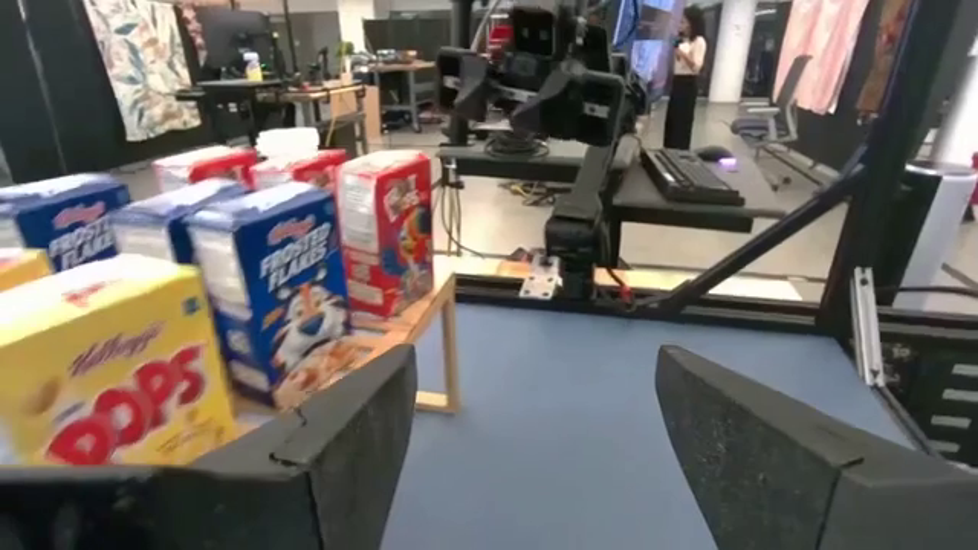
Operator: I need to line up with the yellow box at pixel (25,266). How far sideways? Measure in mm.
Robot: left 190 mm
Operator: I'm aiming for the blue box at pixel (150,234): left or right from here?
Robot: left
Operator: What's the remaining forward stroke to the small red cardboard cereal box at pixel (385,177)? Measure in mm.
Robot: 267 mm
